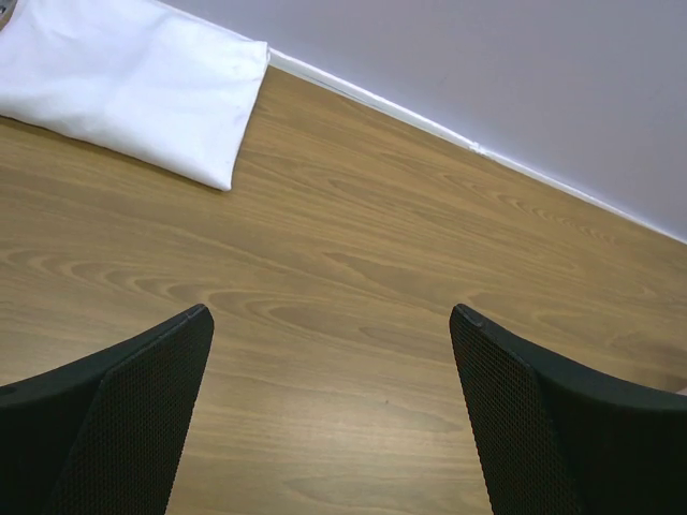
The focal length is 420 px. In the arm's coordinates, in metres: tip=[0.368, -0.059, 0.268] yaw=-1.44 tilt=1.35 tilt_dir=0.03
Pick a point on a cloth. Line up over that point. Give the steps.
Cloth: pixel (140, 79)
Where the gripper would land: (220, 404)
Error right in the image ≈ -0.117 m
Error up in the image ≈ 0.288 m
Image right, in the arm's axes = (cos(yaw), sin(yaw)) = (cos(-1.44), sin(-1.44)) = (0.130, -0.991)
Image up, in the arm's axes = (-sin(yaw), cos(yaw)) = (0.991, 0.130)
Move = error right * image right + error up * image up = -0.117 * (0.130, -0.991) + 0.288 * (0.991, 0.130) = (0.270, 0.153) m
Target = tip + move = (0.368, -0.059) + (0.270, 0.153) = (0.638, 0.094) m
Length of the move = sqrt(0.270^2 + 0.153^2) = 0.310 m
Lined up to begin with (within 0.02 m)? 0.310 >= 0.02, so no
